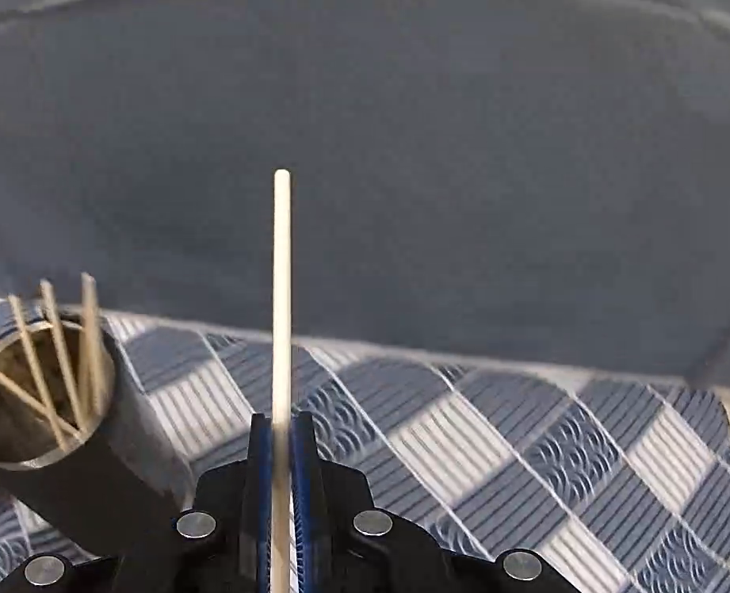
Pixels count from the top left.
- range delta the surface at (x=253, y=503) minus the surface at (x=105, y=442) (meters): -0.13
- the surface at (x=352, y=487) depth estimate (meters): 0.09
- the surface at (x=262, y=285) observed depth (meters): 0.40
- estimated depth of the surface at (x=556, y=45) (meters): 0.23
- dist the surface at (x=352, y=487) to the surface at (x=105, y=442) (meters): 0.17
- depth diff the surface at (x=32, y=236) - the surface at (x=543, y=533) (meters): 0.07
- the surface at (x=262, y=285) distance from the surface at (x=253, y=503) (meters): 0.33
